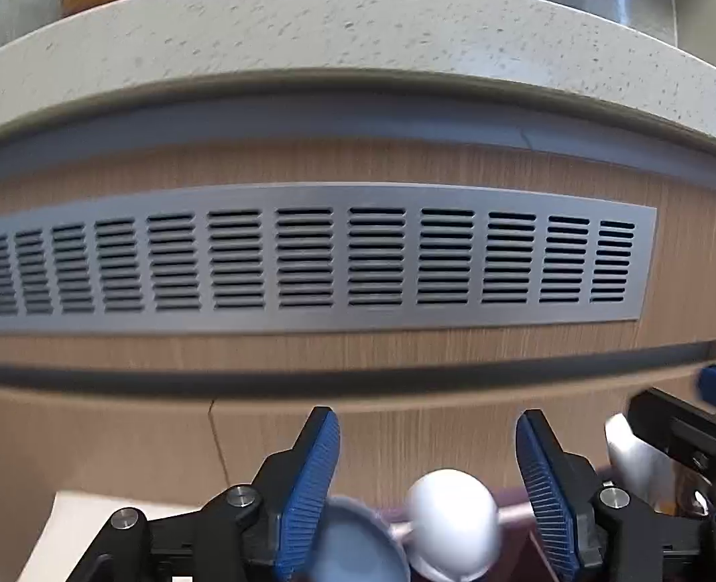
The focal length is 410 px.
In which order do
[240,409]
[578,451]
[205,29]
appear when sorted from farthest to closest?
1. [578,451]
2. [240,409]
3. [205,29]

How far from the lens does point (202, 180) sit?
20.2cm

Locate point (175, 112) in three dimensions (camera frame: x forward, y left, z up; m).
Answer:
(0.190, 0.100, 0.094)

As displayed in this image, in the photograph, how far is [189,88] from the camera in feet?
0.571

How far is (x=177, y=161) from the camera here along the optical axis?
0.198m

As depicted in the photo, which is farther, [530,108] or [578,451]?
[578,451]

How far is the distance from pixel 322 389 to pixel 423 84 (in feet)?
0.603

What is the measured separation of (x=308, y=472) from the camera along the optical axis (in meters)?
0.089

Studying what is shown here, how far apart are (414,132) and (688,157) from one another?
0.640 ft

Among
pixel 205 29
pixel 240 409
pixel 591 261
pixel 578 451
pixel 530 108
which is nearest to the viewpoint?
pixel 205 29

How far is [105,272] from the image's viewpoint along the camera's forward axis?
212mm

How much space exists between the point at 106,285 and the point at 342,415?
0.166m

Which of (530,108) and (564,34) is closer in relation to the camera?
(564,34)

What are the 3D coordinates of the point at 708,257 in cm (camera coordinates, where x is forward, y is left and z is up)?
(22.8, -26.2, 2.9)

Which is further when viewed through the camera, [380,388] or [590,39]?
[380,388]

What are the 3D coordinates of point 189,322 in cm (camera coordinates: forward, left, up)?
(22.3, 9.8, -1.7)

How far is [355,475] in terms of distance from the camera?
0.263 m

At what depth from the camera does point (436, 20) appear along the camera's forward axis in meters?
0.161

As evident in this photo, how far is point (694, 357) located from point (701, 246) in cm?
10.6

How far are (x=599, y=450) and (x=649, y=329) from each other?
0.106 meters

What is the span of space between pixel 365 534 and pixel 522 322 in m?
0.164

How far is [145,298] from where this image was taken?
0.218 metres

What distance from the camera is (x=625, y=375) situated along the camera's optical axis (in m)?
0.261
